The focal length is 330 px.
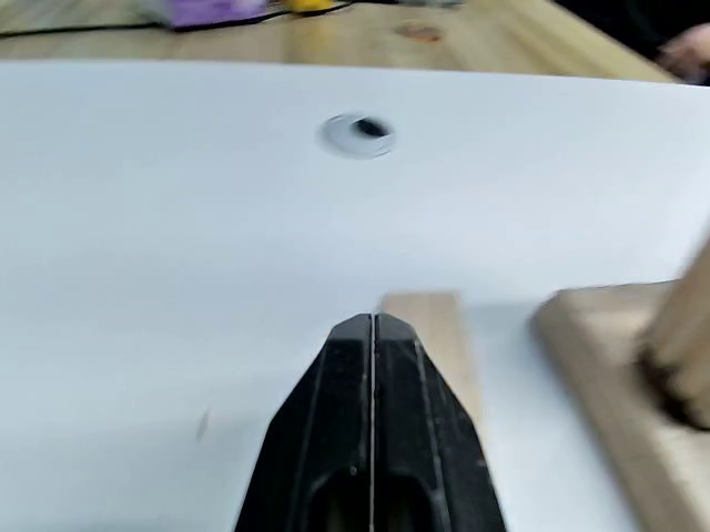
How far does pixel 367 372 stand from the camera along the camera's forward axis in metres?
0.067

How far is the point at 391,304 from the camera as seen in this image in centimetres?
16.7

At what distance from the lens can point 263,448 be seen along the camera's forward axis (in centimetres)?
5.9

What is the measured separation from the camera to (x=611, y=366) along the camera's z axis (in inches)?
5.17

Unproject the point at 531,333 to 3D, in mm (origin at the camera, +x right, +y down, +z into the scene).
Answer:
(84, 21, 170)

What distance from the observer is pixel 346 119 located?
0.944 ft

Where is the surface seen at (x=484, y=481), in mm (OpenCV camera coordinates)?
(19, 31, 55)

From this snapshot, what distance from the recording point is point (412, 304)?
0.168 metres

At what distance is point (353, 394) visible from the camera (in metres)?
0.063

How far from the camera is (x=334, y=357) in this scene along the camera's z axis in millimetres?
71

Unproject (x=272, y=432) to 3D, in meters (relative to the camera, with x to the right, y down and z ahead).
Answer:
(-0.017, 0.025, 0.060)

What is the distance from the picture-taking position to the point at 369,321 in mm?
84
